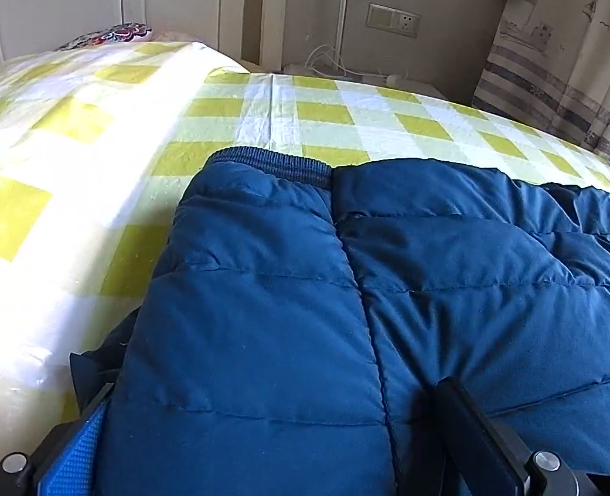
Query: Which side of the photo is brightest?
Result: The left side
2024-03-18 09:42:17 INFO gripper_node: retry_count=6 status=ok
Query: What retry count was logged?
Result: 6
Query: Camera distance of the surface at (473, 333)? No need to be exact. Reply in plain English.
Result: It's roughly 12 cm from the lens.
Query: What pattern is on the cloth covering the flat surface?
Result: It has a yellow-green and white checked pattern.
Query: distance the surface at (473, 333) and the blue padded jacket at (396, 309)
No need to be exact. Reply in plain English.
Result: Best guess: 3 cm.
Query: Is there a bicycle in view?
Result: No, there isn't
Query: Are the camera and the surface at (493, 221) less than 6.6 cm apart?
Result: No.
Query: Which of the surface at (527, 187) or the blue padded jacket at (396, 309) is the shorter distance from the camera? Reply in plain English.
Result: The blue padded jacket at (396, 309) is in front.
